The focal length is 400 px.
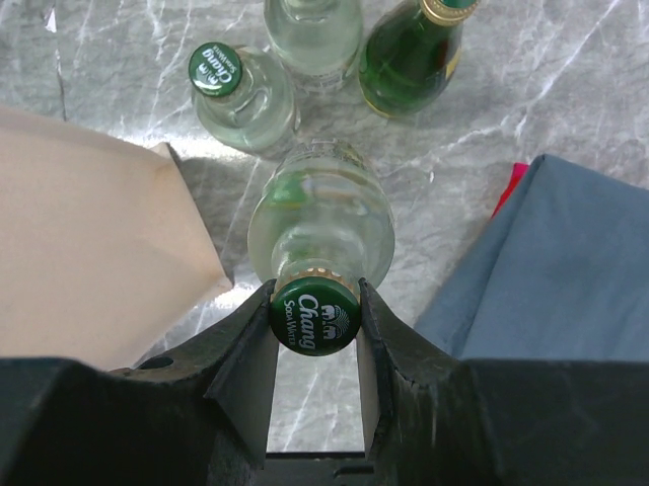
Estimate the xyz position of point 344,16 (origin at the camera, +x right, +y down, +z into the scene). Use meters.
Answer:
(0.007, -0.131, 0.231)

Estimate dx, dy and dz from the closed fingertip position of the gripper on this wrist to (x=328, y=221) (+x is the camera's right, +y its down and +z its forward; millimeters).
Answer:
(4, -26, 5)

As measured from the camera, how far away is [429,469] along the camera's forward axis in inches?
1.13

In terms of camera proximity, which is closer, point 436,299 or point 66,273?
point 66,273

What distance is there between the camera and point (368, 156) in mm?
368

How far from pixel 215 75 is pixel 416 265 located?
0.836ft

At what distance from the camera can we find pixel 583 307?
334 mm

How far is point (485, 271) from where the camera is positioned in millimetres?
349

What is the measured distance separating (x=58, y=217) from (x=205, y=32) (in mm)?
221

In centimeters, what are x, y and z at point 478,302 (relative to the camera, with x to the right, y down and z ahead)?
(12.9, 5.5, 35.2)

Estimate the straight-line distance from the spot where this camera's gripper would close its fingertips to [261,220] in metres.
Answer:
0.039

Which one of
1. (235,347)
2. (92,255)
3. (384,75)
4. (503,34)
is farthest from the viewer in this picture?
(503,34)

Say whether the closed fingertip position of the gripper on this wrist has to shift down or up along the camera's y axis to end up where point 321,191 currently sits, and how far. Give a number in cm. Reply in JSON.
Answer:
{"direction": "up", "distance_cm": 3.8}

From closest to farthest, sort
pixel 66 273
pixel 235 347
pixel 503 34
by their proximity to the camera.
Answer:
pixel 235 347 → pixel 66 273 → pixel 503 34

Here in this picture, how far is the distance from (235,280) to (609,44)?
0.406m

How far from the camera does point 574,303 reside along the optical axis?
1.097 feet

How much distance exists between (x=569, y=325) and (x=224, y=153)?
1.112ft

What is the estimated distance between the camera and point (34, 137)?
207 mm

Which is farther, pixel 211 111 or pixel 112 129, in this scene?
pixel 112 129

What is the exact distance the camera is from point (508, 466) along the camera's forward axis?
1.14 inches

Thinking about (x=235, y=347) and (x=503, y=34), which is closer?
(x=235, y=347)

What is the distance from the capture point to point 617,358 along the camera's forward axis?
0.336 meters

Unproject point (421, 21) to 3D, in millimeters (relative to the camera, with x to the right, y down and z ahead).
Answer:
(46, -114, 206)

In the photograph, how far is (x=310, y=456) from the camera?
0.068 metres

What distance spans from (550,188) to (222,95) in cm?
26.7

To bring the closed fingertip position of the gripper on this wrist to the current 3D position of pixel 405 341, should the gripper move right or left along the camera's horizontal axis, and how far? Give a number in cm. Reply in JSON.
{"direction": "right", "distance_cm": 2.1}

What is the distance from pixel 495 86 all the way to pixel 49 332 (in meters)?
0.378
